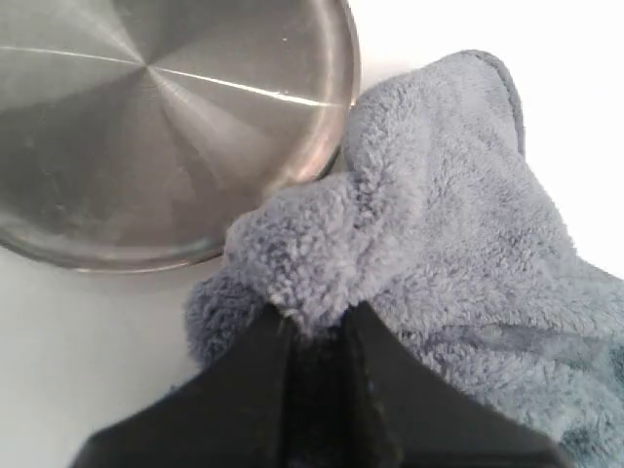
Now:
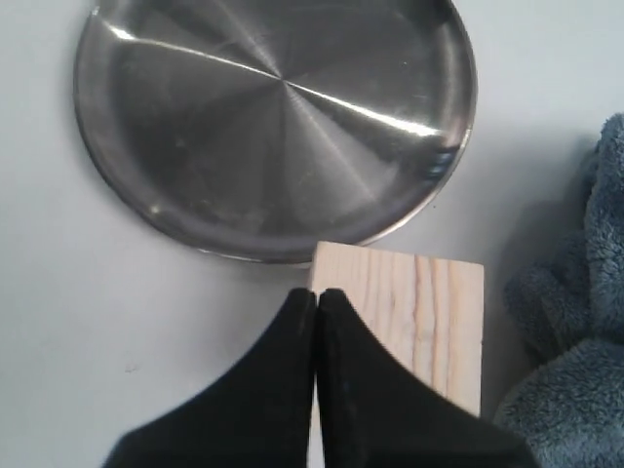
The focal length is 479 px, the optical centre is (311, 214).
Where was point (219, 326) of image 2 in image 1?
[78, 348]
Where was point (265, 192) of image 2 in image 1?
[130, 192]
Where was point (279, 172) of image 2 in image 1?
[145, 168]
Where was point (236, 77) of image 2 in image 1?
[94, 65]
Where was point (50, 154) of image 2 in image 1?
out of view
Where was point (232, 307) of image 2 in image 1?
[93, 326]
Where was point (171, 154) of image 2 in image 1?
[19, 157]
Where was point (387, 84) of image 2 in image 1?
[267, 60]
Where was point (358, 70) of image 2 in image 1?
[234, 47]
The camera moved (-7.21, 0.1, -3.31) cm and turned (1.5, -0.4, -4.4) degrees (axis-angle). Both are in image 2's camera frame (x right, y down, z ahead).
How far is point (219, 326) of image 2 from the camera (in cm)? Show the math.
Same point in image 1: (78, 348)
Lens distortion: small
Corrected for the turn = (78, 348) rotated by (-1.5, 0.4, 4.4) degrees = (70, 343)
Disparity in x = 70 - 219 = -149 px
Pixels from centre = 70 - 311 = -241 px
Depth = (focal length * move right - pixels from centre * move ahead) / disparity = (479 * (-7.21) - (-241) * (-3.31)) / (-149) = (-3453.59 - 797.71) / (-149) = -4251.3 / (-149) = 28.5 cm
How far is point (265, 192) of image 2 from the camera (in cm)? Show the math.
Same point in image 1: (130, 192)
Lens distortion: small
Corrected for the turn = (130, 192) rotated by (-1.5, 0.4, 4.4) degrees = (136, 191)
Disparity in x = 136 - 265 = -129 px
Pixels from centre = 136 - 311 = -175 px
Depth = (focal length * move right - pixels from centre * move ahead) / disparity = (479 * (-7.21) - (-175) * (-3.31)) / (-129) = (-3453.59 - 579.25) / (-129) = -4032.84 / (-129) = 31.3 cm
